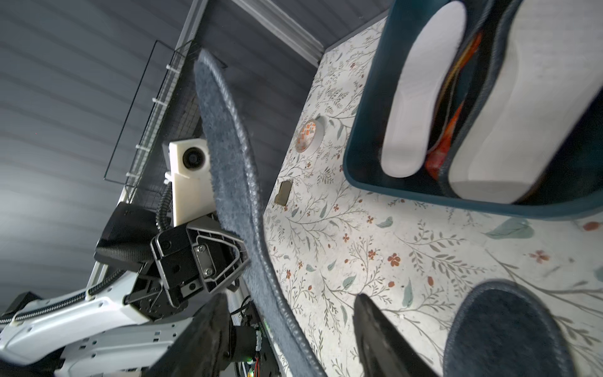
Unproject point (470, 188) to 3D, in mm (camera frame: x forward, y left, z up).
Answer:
(199, -169, -3)

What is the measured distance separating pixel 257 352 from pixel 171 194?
42.5 centimetres

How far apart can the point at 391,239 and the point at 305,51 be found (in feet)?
2.184

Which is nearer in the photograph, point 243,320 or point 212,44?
point 243,320

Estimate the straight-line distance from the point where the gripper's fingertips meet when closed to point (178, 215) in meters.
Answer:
0.146

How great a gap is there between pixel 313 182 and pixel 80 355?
48.8 centimetres

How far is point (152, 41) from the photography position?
0.561 metres

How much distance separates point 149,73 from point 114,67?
7.5cm

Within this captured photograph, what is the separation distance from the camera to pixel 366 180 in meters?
0.313

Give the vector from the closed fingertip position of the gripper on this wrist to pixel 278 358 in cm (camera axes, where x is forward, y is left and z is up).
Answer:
(31.6, 2.7, -26.4)

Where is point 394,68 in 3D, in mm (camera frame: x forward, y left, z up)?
(340, -166, 175)

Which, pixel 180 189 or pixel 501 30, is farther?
pixel 501 30

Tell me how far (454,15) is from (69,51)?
77.6 centimetres

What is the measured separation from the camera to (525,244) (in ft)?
0.619

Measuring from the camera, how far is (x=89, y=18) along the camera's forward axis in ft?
1.661

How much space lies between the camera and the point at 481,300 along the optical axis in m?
0.196

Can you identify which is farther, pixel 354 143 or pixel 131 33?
pixel 131 33

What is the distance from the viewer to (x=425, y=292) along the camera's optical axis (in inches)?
9.45

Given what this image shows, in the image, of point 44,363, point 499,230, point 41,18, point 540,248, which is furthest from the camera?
point 41,18

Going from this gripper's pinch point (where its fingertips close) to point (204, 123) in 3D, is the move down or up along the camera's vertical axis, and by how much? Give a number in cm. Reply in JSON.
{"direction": "up", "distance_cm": 8.7}

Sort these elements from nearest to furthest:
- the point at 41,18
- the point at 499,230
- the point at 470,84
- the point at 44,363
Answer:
the point at 499,230 → the point at 470,84 → the point at 44,363 → the point at 41,18

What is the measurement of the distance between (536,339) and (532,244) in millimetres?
70

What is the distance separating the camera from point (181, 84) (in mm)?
588

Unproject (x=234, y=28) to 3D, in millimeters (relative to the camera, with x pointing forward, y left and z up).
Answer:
(638, 173, 441)

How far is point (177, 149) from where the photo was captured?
183 millimetres

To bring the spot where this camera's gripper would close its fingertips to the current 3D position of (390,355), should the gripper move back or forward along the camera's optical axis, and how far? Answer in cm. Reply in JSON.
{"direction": "back", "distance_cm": 3.4}

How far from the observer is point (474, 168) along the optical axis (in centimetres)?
20.1
